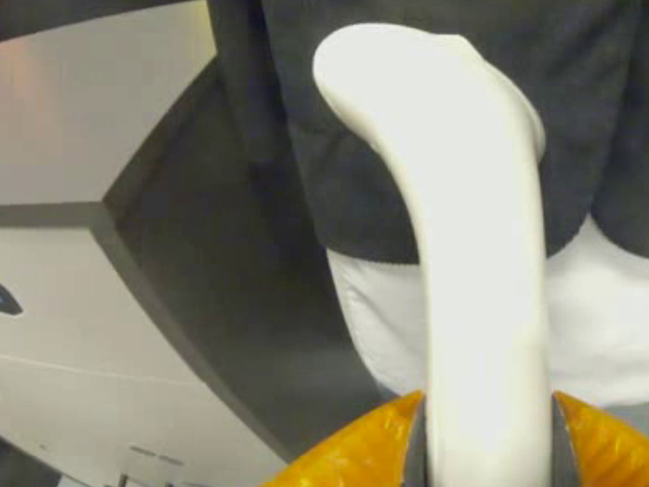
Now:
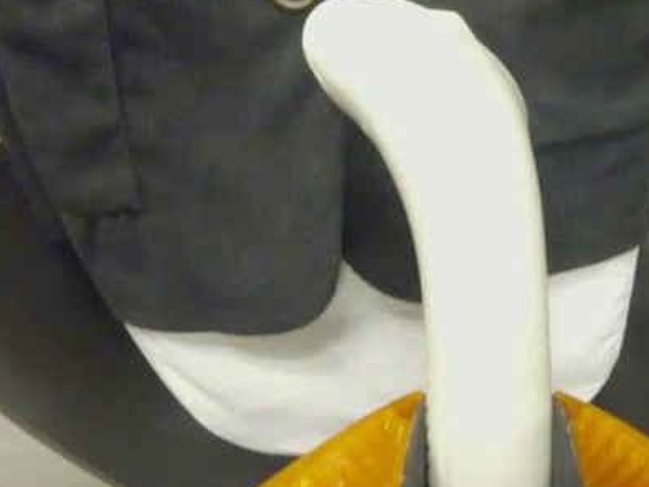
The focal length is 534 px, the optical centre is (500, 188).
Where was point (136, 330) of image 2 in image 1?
[339, 260]
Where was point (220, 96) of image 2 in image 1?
[510, 34]
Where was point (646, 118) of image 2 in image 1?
out of view
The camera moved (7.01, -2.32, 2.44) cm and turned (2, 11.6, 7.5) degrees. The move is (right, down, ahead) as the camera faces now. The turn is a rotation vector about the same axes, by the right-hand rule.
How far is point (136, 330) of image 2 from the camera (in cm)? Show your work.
In image 1: (339, 260)
Lens distortion: too large to triangulate
Estimated depth ≈ 25.6 cm
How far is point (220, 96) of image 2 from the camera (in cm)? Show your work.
In image 1: (510, 34)
Lens distortion: too large to triangulate
Estimated depth ≈ 20.7 cm
